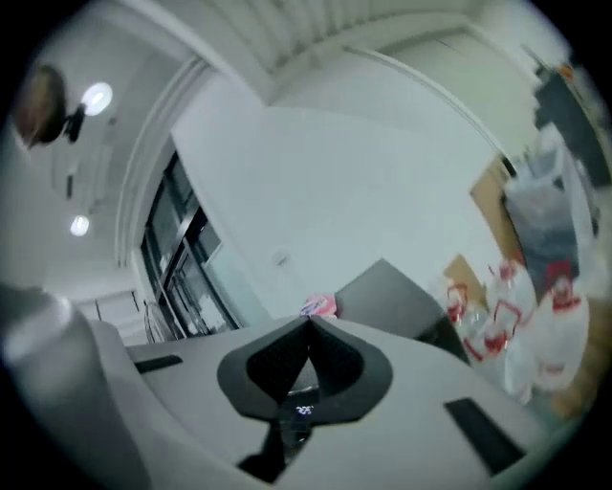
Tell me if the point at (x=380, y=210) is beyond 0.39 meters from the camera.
Yes.

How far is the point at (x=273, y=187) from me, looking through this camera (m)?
Roughly 1.024 meters.

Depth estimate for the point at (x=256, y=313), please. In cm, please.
Roughly 152.6 centimeters.

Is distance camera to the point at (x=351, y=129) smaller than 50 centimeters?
No.

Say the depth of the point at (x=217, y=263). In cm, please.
Roughly 170.3 centimeters.

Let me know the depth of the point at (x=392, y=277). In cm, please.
Roughly 36.3 centimeters.

